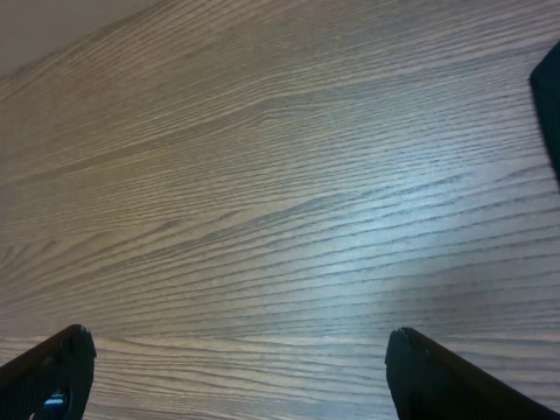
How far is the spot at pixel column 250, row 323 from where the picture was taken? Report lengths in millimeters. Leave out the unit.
352
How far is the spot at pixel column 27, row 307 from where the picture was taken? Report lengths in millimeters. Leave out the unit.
455
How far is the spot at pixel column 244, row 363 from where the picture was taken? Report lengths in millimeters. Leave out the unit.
351
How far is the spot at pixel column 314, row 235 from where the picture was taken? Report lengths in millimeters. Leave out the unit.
339
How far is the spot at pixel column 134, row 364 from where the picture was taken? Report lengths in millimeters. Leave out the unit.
392
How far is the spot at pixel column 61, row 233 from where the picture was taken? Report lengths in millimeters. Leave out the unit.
444
